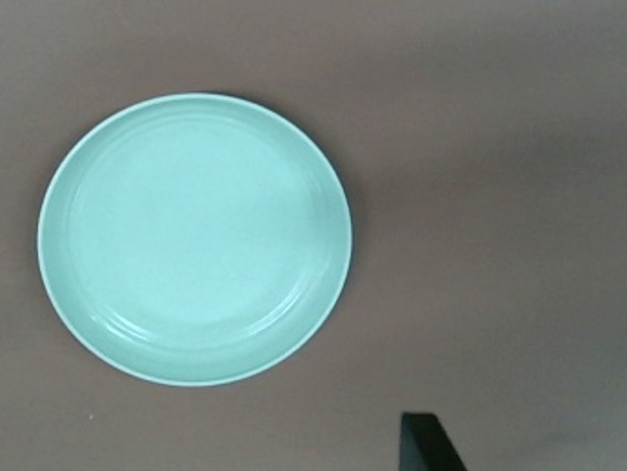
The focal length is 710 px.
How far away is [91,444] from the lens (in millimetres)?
515

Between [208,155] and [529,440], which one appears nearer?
[208,155]

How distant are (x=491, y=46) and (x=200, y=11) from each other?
0.19 metres

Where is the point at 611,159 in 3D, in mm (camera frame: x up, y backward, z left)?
(53, -495, -202)

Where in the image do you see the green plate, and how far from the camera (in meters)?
(197, 239), 0.466 meters

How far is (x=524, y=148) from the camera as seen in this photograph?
1.582 ft

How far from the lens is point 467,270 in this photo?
50.9 centimetres

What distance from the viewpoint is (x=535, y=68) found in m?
0.46

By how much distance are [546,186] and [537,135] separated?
1.46 inches

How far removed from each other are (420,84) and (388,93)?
0.02 meters

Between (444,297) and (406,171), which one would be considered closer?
(406,171)

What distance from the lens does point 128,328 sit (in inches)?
18.71

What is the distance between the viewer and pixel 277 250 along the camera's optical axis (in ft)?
1.57

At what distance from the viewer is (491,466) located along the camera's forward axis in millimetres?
574

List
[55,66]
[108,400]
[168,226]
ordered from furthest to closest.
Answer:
[108,400]
[168,226]
[55,66]

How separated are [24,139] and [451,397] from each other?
356 millimetres

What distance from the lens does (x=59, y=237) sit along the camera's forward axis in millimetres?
436

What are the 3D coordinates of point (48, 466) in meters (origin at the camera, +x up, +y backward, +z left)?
(-0.170, -0.516, 0.196)
